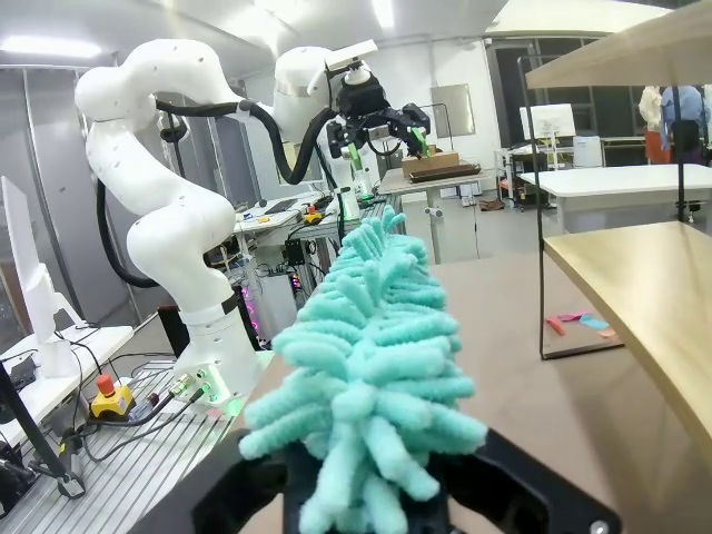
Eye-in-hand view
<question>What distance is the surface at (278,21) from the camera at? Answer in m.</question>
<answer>3.565</answer>
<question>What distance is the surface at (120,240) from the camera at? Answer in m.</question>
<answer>3.431</answer>
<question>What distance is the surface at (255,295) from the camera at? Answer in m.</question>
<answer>2.443</answer>
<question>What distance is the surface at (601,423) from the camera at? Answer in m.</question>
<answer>0.338</answer>
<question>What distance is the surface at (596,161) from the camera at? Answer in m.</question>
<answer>4.403</answer>
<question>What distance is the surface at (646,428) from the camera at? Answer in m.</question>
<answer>0.307</answer>
